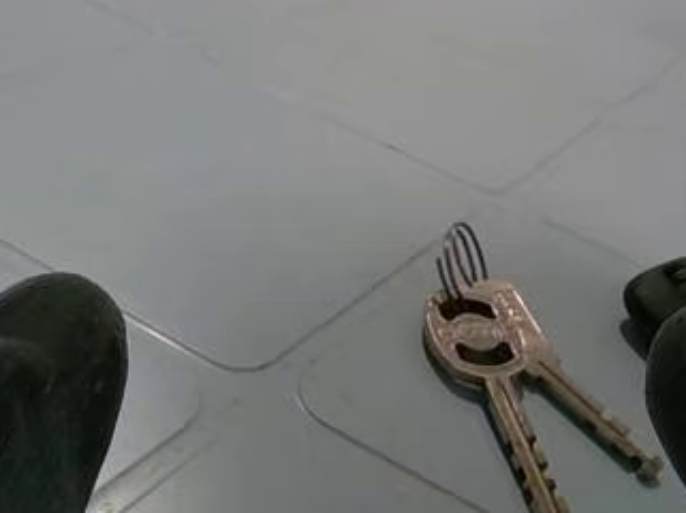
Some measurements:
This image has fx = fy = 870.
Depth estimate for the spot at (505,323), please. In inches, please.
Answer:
~7.8 in.
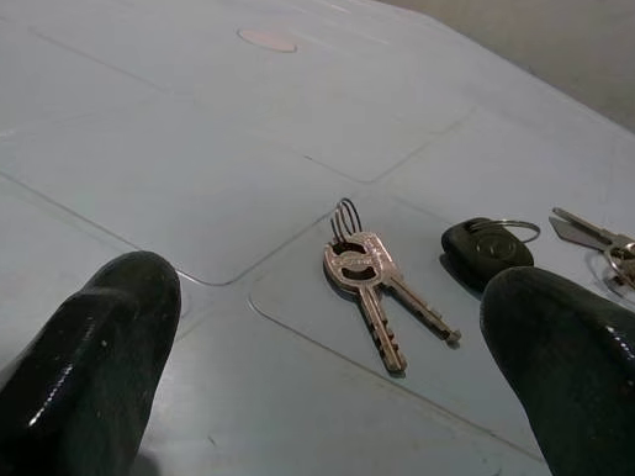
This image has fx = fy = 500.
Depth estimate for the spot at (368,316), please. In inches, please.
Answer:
~6.8 in.
